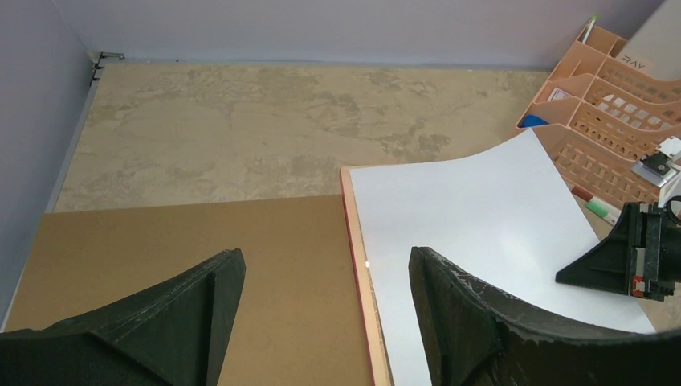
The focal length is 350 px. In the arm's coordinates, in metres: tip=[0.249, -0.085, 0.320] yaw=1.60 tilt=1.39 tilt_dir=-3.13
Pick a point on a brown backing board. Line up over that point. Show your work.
Brown backing board: pixel (105, 252)
Spot straight below the gripper: (310, 354)
Offset right in the image ≈ -0.271 m
Offset up in the image ≈ 0.115 m
Image right, in the arm's axes = (cos(yaw), sin(yaw)) = (cos(1.60), sin(1.60)) = (-0.029, 1.000)
Image up, in the arm's axes = (-sin(yaw), cos(yaw)) = (-1.000, -0.029)
Move = offset right * image right + offset up * image up = -0.271 * (-0.029, 1.000) + 0.115 * (-1.000, -0.029) = (-0.107, -0.274) m
Goal = tip + move = (0.249, -0.085) + (-0.107, -0.274) = (0.142, -0.359) m
Length of the move = sqrt((-0.107)^2 + (-0.274)^2) = 0.294 m
Already lined up (within 0.02 m)? 0.294 >= 0.02, so no
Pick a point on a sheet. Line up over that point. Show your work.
Sheet: pixel (483, 207)
Spot straight below the gripper: (310, 354)
Offset right in the image ≈ 0.240 m
Offset up in the image ≈ 0.196 m
Image right, in the arm's axes = (cos(yaw), sin(yaw)) = (cos(1.60), sin(1.60)) = (-0.029, 1.000)
Image up, in the arm's axes = (-sin(yaw), cos(yaw)) = (-1.000, -0.029)
Move = offset right * image right + offset up * image up = 0.240 * (-0.029, 1.000) + 0.196 * (-1.000, -0.029) = (-0.203, 0.234) m
Goal = tip + move = (0.249, -0.085) + (-0.203, 0.234) = (0.046, 0.149) m
Length of the move = sqrt((-0.203)^2 + 0.234^2) = 0.310 m
Already lined up (within 0.02 m)? 0.310 >= 0.02, so no
